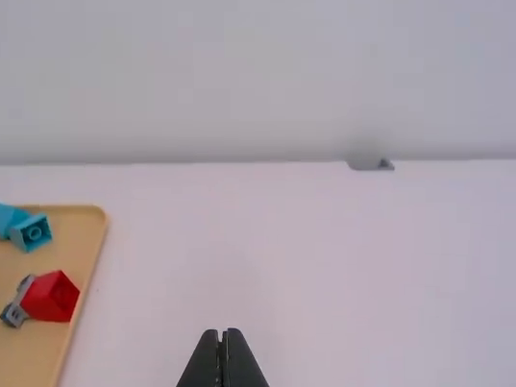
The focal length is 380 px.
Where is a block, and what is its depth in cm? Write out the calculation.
Location: (30, 234)
Endpoints: (13, 243), (48, 225)
Apparent span = sqrt((48 - 13)^2 + (243 - 225)^2) = 39 px
Real span ≈ 3.9 cm
Depth = focal length * real span / apparent span = 380 * 3.9 / 39 = 38.0 cm
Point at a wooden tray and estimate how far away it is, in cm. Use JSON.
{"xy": [2, 376], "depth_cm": 27.2}
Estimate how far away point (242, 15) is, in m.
0.472
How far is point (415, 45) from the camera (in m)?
0.504
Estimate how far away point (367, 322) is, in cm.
32.1
